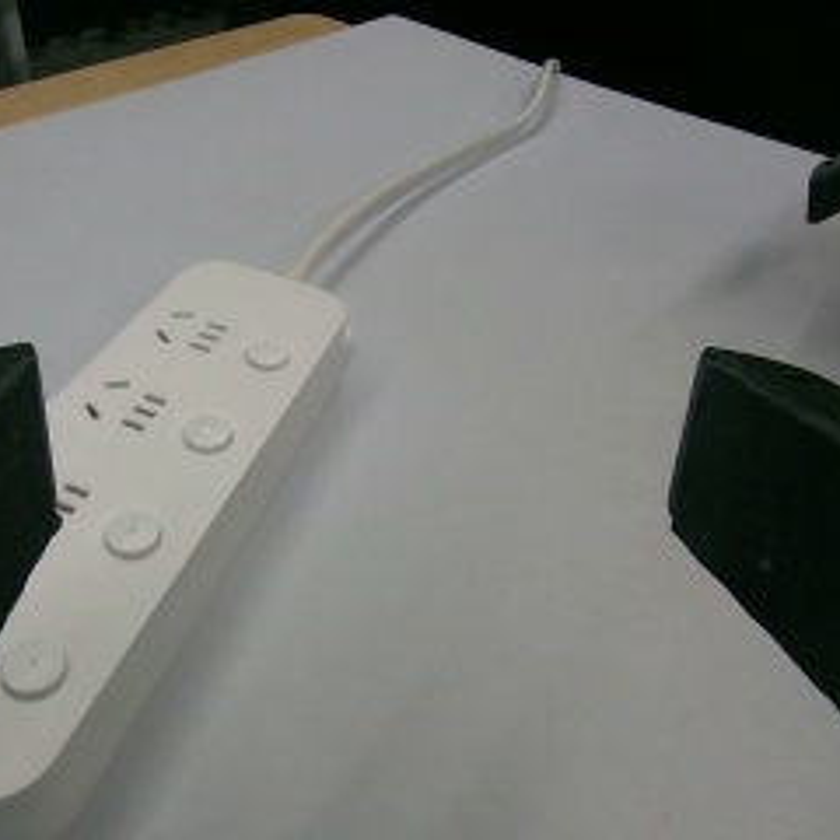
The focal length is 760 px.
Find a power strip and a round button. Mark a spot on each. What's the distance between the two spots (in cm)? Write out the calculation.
Power strip: pixel (187, 411), depth ≈ 23.8 cm
Round button: pixel (33, 673), depth ≈ 17.1 cm
Offset across the image ≈ 6.5 cm
Depth offset = 23.8 − 17.1 = 6.7 cm
Total distance = √(offset across the image² + depth offset²) = √(6.5² + 6.7²) = 9.3 cm
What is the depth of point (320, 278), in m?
0.352
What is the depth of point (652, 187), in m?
0.444
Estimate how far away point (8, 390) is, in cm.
8.8
